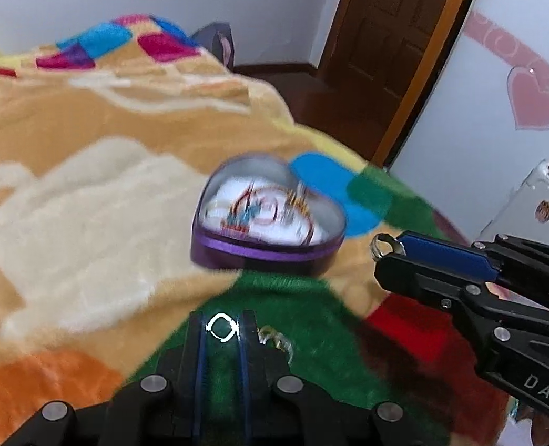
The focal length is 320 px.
**Distance of pixel x=256, y=77 from the lens? Report lengths in cm.**
Around 185.6 cm.

**Depth check: which is nearer the camera, pixel x=181, y=19 or pixel x=393, y=198?**
Pixel x=393, y=198 is closer to the camera.

**Figure out whether pixel x=274, y=369 or pixel x=239, y=192 is nearer the camera.**
Pretty sure it's pixel x=274, y=369.

**need distance pixel x=239, y=192 to pixel x=56, y=250
Report lengths in cm.**
It comes to 13.4 cm.

**What is the depth value of pixel x=56, y=250? Report lengths in cm.**
The camera is 17.7 cm from pixel x=56, y=250.

**Tell me how far into the scene pixel x=282, y=24 sits, measured from the camera. Report lengths in cm.**
Depth: 170.4 cm.

